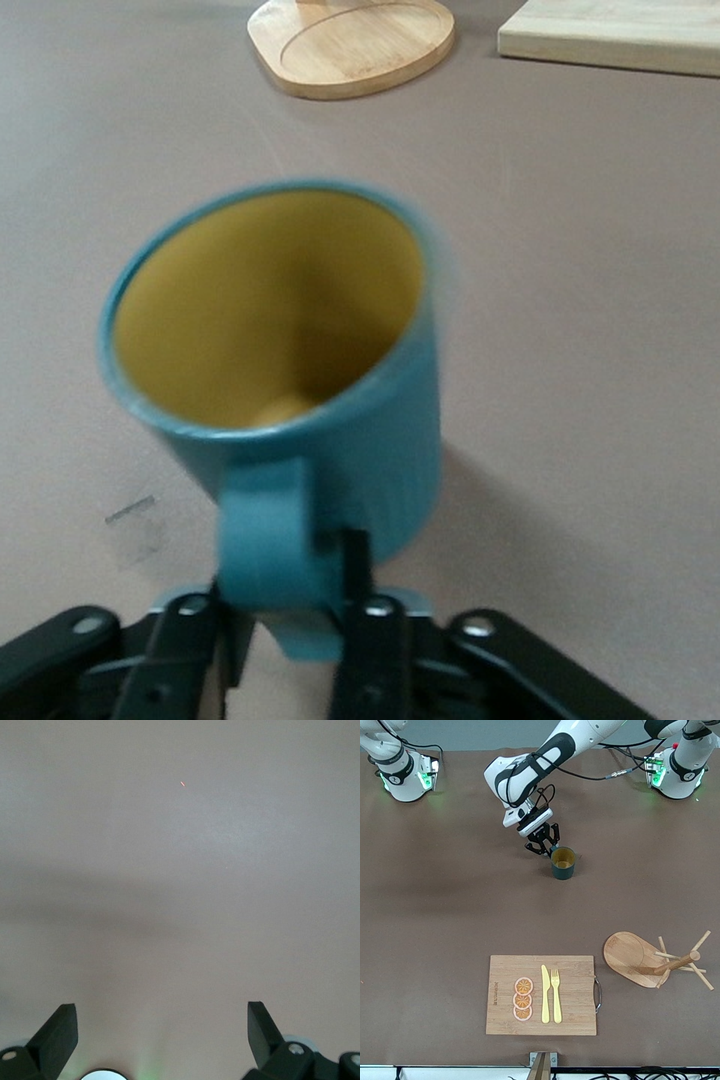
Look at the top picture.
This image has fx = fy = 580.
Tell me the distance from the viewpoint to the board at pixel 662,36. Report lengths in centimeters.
33.6 centimeters
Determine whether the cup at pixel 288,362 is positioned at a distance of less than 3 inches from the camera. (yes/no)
No
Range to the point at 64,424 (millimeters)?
254 millimeters
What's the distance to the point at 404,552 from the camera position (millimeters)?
190 millimeters
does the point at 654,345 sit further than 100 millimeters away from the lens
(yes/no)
Yes
